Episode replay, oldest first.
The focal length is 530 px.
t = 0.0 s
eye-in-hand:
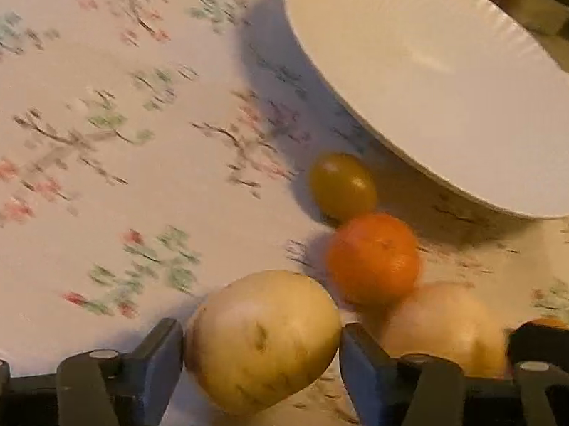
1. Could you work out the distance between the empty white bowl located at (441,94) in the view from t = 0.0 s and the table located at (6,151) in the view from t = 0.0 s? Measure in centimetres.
Roughly 25.1 centimeters.
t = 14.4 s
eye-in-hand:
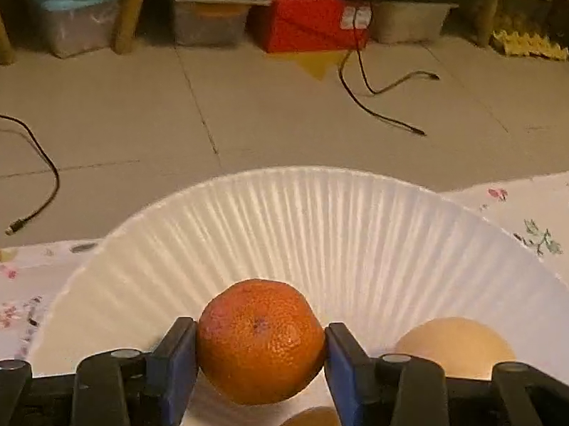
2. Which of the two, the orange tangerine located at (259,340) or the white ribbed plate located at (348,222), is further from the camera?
The white ribbed plate.
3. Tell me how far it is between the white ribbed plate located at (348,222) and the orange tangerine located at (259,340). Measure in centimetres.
Around 9.0 centimeters.
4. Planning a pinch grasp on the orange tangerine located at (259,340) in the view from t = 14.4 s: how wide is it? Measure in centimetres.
About 3.5 centimeters across.
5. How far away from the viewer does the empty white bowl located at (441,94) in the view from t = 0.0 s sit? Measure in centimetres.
I'd estimate 31.5 centimeters.
